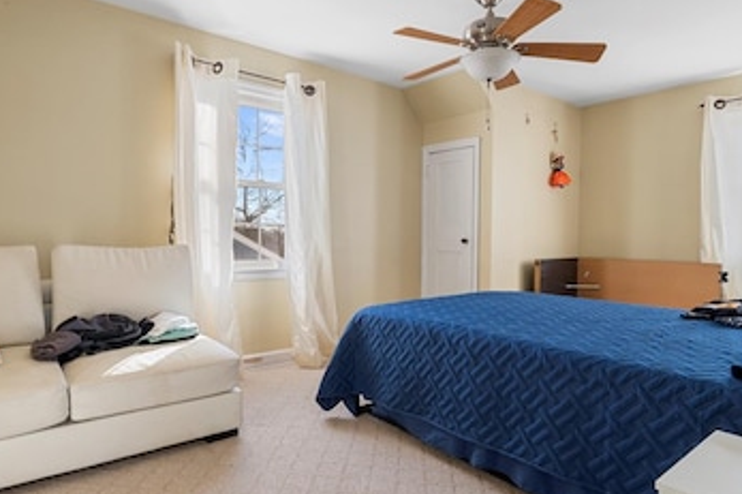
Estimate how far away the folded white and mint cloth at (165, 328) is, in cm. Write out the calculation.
Edges: (141, 337), (200, 331)
Physical size ≈ 32.4 cm
Size in the image = √((200 − 141)² + (337 − 331)²) = 59 px
Focal length ≈ 490 px
Depth = focal length × physical size / size in the image = 490 × 32.4 / 59 = 269.1 cm
